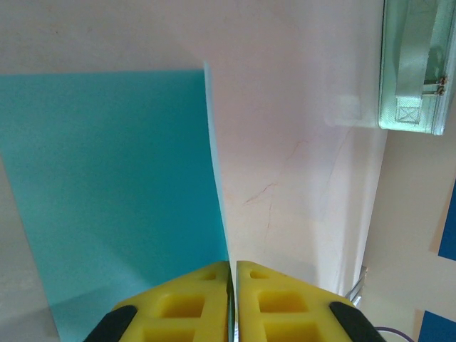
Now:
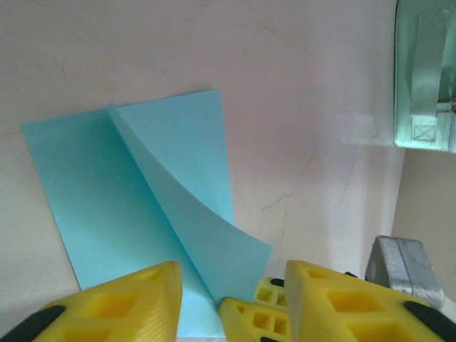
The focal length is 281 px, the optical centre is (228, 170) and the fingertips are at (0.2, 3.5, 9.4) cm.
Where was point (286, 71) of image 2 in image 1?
[273, 45]
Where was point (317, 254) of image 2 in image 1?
[300, 245]
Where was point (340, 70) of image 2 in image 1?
[329, 46]
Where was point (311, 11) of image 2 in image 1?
out of view
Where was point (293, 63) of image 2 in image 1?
[280, 37]
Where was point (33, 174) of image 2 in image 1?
out of view
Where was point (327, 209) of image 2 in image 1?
[312, 197]
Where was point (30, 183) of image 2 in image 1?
out of view
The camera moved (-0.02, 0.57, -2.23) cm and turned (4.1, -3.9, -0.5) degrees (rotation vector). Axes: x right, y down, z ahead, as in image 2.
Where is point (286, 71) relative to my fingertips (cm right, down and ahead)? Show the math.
Same point in image 1: (273, 45)
Lens distortion: small
Without the rotation = (273, 45) rotated by (-4.1, 3.9, 0.5) degrees = (292, 67)
Parallax in x = 292 − 286 = 6 px, too small to triangulate
Depth ≈ 21.6 cm
Right of the camera = (x − centre x) × depth ÷ focal length = (286 − 228) × 21.6 ÷ 281 = 4.5 cm
Down from the camera = (y − centre y) × depth ÷ focal length = (71 − 170) × 21.6 ÷ 281 = -7.6 cm
Offset = (right, down, depth) − fingertips = (4.5, -7.6, 21.6) − (0.2, 3.5, 9.4) = (4.3, -11.1, 12.2) cm
Between the fingers? no
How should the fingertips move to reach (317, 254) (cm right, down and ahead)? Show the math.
Same point in image 1: (300, 245)
Lens distortion: small, but the shift is too small to rely on once the turn is undone
Depth ≈ 31.0 cm
Right of the camera = (x − centre x) × depth ÷ focal length = (317 − 228) × 31.0 ÷ 281 = 9.8 cm
Down from the camera = (y − centre y) × depth ÷ focal length = (254 − 170) × 31.0 ÷ 281 = 9.3 cm
Offset = (right, down, depth) − fingertips = (9.8, 9.3, 31.0) − (0.2, 3.5, 9.4) = (9.6, 5.8, 21.6) cm
Between the fingers? no
